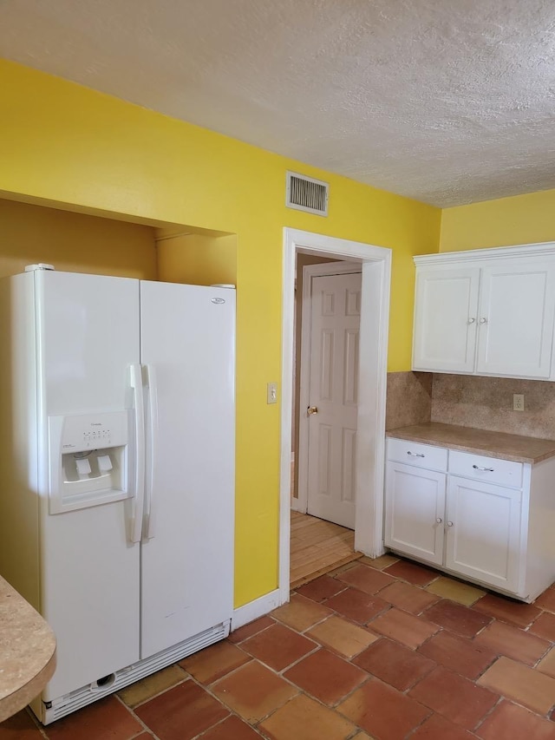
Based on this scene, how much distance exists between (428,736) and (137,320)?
2029 millimetres

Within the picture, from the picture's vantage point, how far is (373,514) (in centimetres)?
359

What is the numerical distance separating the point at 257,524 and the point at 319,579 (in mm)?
777

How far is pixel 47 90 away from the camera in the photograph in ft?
6.34

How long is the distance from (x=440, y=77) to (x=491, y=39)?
27cm

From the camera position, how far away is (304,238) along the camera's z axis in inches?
114

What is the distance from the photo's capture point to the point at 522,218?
135 inches

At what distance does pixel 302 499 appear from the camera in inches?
176

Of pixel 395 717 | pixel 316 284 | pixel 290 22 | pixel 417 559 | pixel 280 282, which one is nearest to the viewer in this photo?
pixel 290 22

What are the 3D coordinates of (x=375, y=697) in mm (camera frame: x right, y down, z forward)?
(424, 1424, 2258)

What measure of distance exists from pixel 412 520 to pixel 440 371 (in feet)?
3.33

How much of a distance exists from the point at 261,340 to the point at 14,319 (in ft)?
3.88

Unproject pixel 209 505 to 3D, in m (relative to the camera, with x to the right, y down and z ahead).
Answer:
(-0.33, 0.65, 2.49)

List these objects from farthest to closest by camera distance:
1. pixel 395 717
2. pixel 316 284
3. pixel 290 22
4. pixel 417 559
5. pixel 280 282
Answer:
1. pixel 316 284
2. pixel 417 559
3. pixel 280 282
4. pixel 395 717
5. pixel 290 22

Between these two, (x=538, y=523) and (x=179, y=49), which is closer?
(x=179, y=49)

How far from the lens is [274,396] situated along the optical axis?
2838 millimetres

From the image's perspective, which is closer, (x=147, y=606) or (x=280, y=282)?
(x=147, y=606)

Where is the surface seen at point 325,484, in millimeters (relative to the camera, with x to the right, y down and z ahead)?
(399, 948, 4305)

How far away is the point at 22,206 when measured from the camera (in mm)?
2562

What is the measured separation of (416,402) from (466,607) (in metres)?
1.41

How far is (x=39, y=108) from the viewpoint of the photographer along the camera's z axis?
1922mm

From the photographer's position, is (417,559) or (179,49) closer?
(179,49)

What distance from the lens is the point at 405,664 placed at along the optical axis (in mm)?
2480
